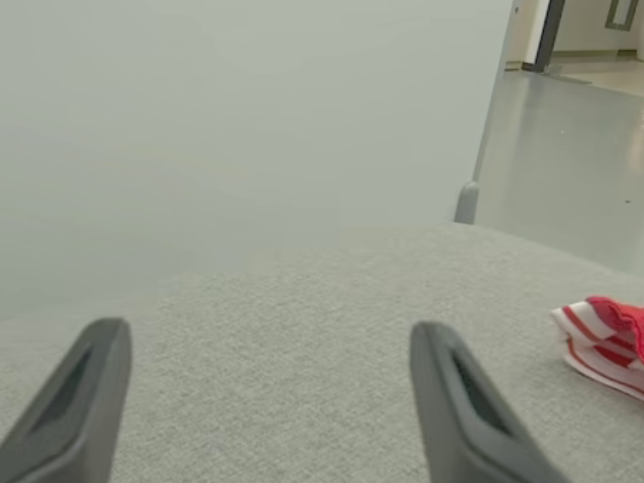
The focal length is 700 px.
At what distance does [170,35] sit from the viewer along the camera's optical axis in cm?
65.9

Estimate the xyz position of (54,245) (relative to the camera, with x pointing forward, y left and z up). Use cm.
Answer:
(63.8, 25.2, -0.2)

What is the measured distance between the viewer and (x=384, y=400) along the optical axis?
29.0cm

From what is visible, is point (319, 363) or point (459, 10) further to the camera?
point (459, 10)

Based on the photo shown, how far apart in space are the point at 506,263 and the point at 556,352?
0.12 metres

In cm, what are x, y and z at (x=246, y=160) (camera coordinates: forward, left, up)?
(77.7, 8.5, 8.9)

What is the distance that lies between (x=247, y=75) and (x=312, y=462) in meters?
0.56

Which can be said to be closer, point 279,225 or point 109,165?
point 109,165

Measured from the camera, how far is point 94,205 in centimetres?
65.8

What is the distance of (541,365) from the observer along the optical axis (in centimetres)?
34.2

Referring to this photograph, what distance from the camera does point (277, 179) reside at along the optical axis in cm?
81.8

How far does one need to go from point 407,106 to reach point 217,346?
67.9cm

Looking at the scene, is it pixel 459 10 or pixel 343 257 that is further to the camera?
pixel 459 10

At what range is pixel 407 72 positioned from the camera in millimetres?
919

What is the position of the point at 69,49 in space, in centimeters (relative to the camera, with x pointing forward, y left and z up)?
(59.3, 21.7, 16.5)

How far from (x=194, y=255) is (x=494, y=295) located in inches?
16.54

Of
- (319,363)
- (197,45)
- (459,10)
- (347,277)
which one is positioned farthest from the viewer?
(459,10)

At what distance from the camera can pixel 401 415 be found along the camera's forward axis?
0.924 feet

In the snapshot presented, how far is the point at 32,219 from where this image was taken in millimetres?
614

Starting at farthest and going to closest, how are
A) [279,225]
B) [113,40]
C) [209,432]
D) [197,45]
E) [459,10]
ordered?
[459,10] → [279,225] → [197,45] → [113,40] → [209,432]

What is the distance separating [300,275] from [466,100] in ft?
2.23

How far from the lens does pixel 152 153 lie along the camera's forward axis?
68.5cm

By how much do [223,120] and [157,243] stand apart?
0.15 metres
